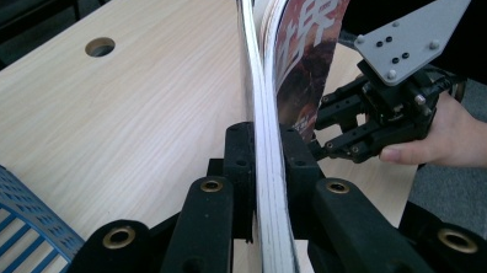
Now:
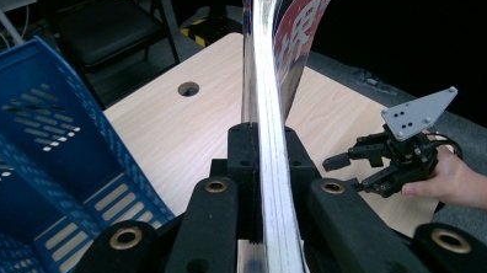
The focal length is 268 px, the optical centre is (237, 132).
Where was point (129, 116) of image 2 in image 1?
[15, 90]
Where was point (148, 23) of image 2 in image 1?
out of view
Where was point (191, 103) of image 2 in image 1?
[103, 66]
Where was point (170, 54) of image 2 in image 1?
hidden
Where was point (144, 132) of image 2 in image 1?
[36, 110]
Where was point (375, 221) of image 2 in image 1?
on the gripper
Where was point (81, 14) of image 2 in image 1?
out of view
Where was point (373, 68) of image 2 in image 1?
hidden
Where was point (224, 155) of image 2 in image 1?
[148, 130]
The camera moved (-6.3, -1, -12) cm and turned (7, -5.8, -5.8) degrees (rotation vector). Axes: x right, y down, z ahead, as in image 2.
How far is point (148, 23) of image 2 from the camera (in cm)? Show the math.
Same point in image 1: out of view, so can't triangulate
Depth by eye ≈ 115.5 cm
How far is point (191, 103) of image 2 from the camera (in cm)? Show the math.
Same point in image 1: (103, 66)
Lens distortion: small
Without the rotation = (103, 66) rotated by (-7, 5.8, 5.8) degrees = (143, 91)
Parallax in x = 143 - 191 = -48 px
Pixels from centre = 143 - 237 = -94 px
Depth = (focal length × move right - pixels from centre × move ahead) / parallax = (268 × (-6.3) - (-94) × (-12)) / (-48) = (-1688.4 - 1128) / (-48) = -2816.4 / (-48) = 58.7 cm
